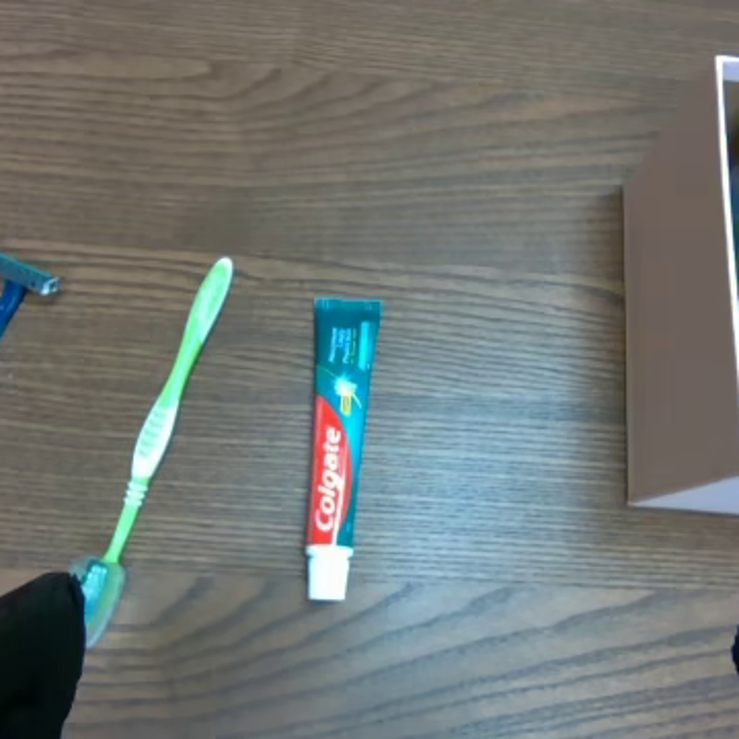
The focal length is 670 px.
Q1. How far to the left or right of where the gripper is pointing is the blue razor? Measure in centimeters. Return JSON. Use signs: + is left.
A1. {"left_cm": 18.7}

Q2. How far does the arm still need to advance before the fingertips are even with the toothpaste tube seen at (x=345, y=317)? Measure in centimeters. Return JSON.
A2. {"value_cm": 24.2}

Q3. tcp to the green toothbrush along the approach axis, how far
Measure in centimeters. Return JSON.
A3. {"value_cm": 15.1}

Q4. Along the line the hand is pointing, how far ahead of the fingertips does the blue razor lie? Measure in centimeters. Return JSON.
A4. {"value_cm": 23.6}

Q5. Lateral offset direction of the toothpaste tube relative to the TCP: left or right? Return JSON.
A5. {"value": "left"}

